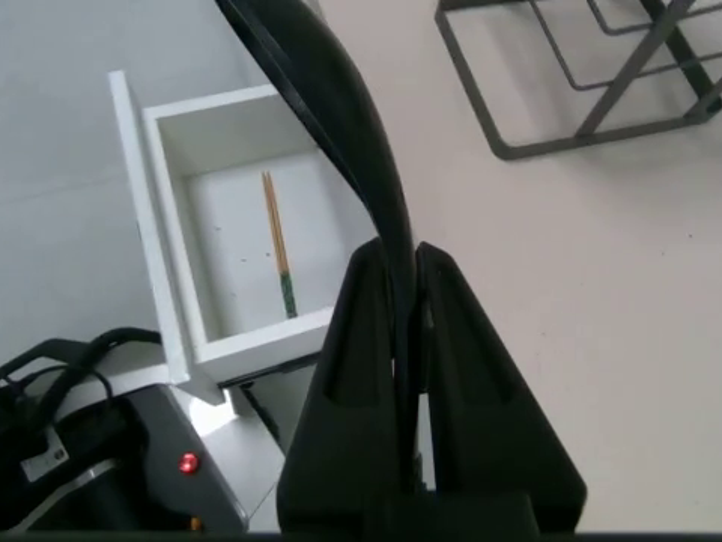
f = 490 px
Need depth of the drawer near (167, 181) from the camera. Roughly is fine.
57 cm
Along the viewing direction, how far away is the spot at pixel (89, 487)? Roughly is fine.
71 cm
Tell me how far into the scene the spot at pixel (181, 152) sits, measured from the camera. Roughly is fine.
66 cm
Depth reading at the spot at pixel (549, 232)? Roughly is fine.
26 cm
